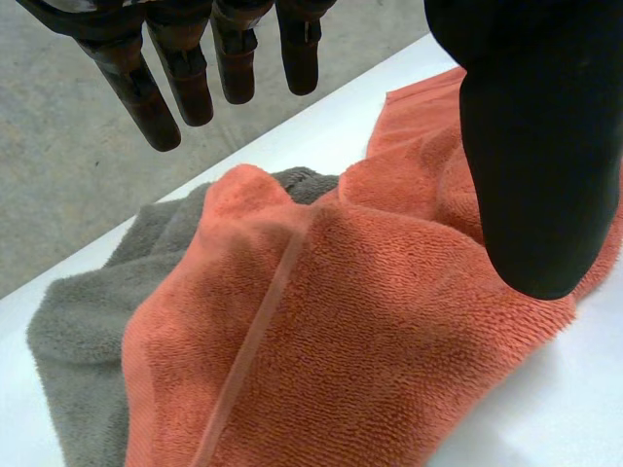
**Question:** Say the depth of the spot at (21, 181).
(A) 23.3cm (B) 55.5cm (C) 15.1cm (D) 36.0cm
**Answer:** (B)

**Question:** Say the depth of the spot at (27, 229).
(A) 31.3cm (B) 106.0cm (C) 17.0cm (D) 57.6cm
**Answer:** (D)

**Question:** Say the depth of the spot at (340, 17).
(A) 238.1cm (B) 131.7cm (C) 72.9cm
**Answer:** (C)

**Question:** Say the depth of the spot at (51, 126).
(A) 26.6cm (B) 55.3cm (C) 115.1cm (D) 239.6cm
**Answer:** (B)

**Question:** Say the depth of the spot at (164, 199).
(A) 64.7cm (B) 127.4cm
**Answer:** (A)

